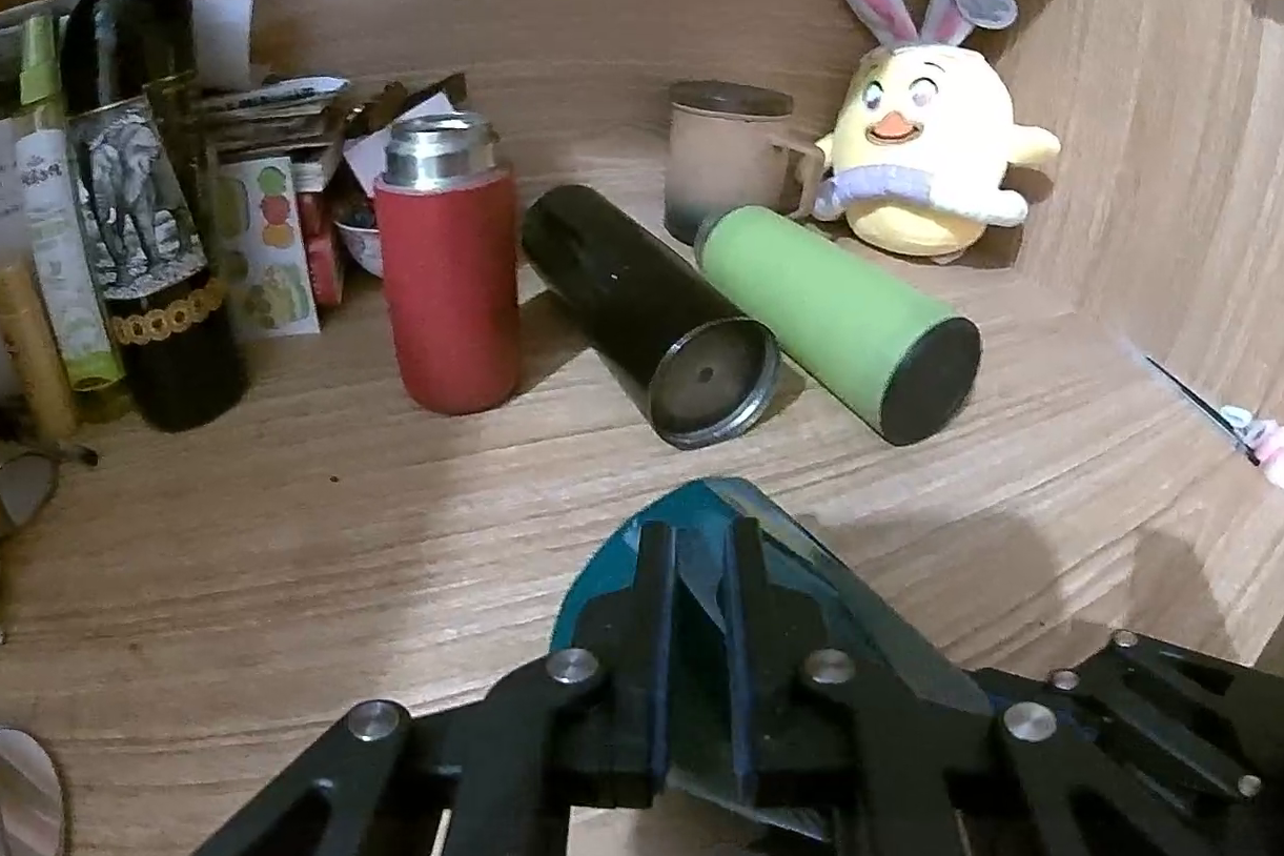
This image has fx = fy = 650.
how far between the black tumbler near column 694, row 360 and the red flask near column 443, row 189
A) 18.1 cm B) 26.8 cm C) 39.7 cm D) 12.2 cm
D)
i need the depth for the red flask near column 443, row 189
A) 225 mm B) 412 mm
A)
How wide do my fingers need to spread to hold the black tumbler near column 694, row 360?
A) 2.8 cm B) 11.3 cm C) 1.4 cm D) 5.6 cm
D)
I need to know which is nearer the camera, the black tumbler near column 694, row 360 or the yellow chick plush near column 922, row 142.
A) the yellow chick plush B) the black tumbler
B)
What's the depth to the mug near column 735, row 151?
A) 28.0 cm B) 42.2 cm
B)
